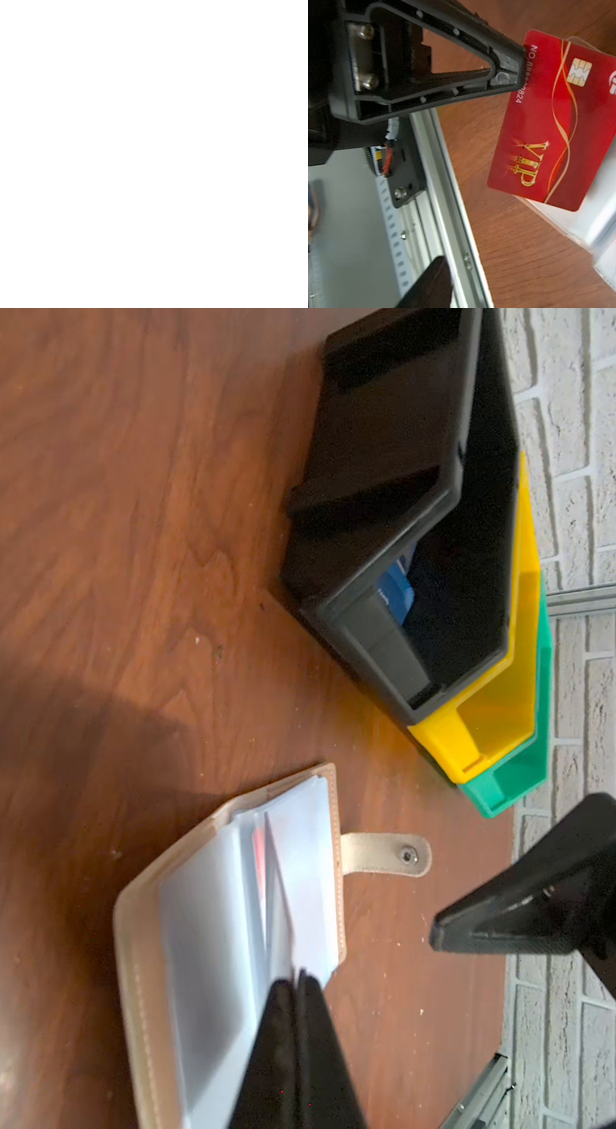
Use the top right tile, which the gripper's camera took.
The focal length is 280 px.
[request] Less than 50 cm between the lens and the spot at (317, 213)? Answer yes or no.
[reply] No
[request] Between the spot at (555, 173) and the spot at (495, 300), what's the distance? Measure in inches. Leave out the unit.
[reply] 6.3
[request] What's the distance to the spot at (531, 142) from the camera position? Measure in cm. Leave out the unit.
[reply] 14.8
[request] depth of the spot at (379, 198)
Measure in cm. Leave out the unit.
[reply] 43.9
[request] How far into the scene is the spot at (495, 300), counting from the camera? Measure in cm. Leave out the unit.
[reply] 27.0
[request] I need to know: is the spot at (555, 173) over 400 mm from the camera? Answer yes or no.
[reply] No
